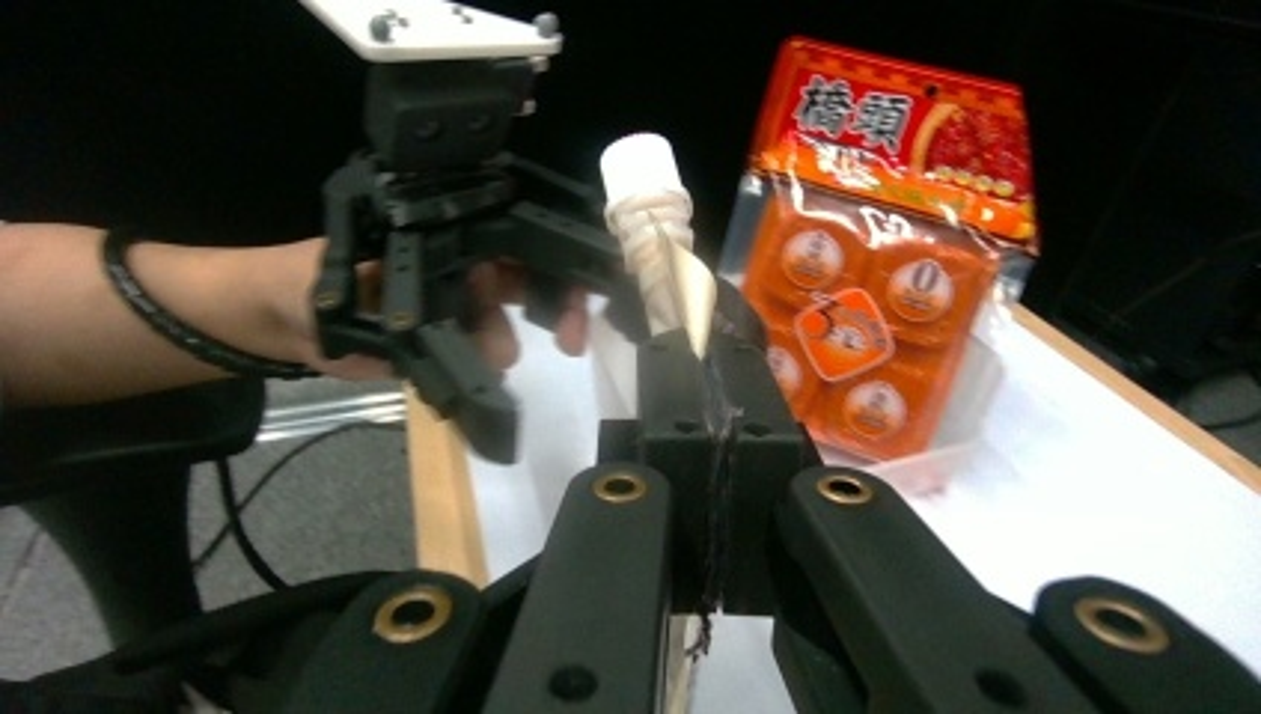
- How wide is the orange snack pack at 881,221, so I know how far to open the claw?
- 17.9 centimetres
- What's the distance from my viewpoint to the orange snack pack at 881,221?
- 40.0 centimetres
